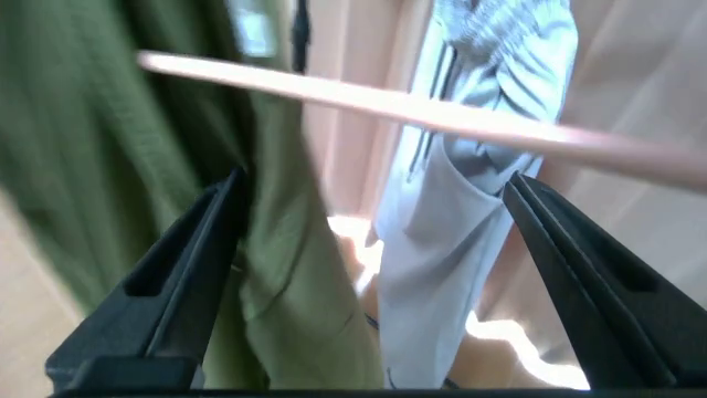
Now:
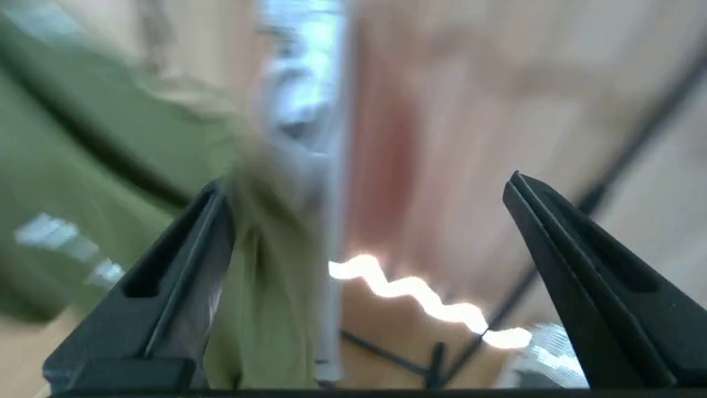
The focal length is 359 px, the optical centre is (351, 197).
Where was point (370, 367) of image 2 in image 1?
out of view
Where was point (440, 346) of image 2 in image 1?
out of view
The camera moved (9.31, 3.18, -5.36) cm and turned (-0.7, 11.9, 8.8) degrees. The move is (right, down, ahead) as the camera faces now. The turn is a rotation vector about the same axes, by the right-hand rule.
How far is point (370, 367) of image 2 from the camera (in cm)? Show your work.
Match in image 1: out of view, so can't triangulate
Depth ~ 102.2 cm
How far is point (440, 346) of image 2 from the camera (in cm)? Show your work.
Match in image 1: out of view, so can't triangulate
Depth ~ 108.5 cm
